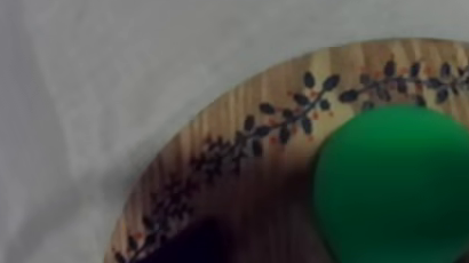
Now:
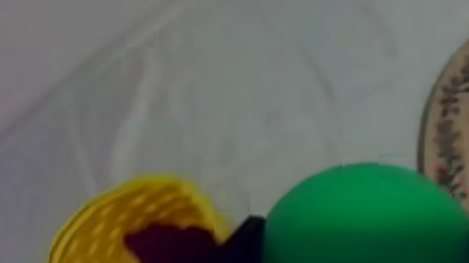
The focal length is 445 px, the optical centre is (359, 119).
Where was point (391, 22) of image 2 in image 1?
[87, 133]
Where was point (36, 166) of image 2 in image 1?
out of view
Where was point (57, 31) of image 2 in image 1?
out of view
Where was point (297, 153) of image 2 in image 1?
out of view
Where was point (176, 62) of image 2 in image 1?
out of view
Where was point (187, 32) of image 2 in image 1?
out of view
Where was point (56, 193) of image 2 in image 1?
out of view
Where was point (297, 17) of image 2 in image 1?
out of view
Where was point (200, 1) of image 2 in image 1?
out of view
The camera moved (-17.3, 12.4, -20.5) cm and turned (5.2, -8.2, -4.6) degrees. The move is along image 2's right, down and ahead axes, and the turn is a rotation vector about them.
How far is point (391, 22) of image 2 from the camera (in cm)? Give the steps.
Same point in image 1: (87, 133)
Lens distortion: too large to triangulate
Estimated depth ≈ 47.0 cm
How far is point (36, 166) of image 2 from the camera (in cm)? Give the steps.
Same point in image 1: out of view, so can't triangulate
Estimated depth ≈ 47.5 cm
